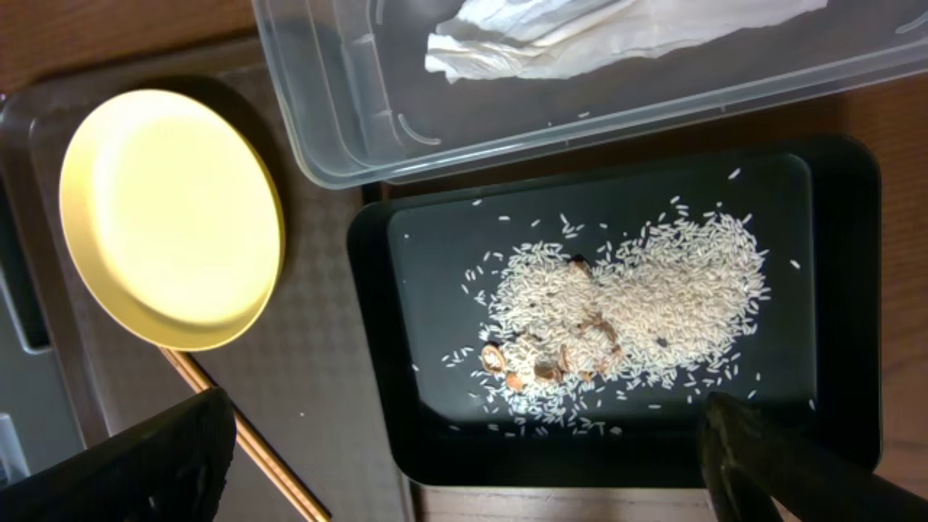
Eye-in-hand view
<question>How much left-right adjustment before the fingers are lined up with the napkin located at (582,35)?</question>
<answer>6.2 centimeters right.</answer>
<question>Operator question: how far should I jog the arm left/right and up/down to center on the chopstick?</question>
<answer>16.6 centimeters left; 22.7 centimeters down.</answer>
<question>Sideways, where's the black tray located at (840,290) compared to the fingertips?</question>
<answer>20.5 centimeters right.</answer>
<question>What direction, left or right, puts the gripper in line with the plate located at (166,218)?</question>
<answer>Left.</answer>
<question>How far ahead of the fingertips is the black tray, measured along the gripper's pointing direction?</question>
<answer>About 15.2 centimeters.</answer>
<question>How much farther forward along the tool axis is the napkin than the fingertips?</question>
<answer>About 19.9 centimeters.</answer>
<question>Distance from the jaw tips to the plate along the approach axis?</question>
<answer>About 25.7 centimeters.</answer>
<question>Operator here: in the gripper camera, should I jog up or down to aim at the napkin?</question>
<answer>Up.</answer>
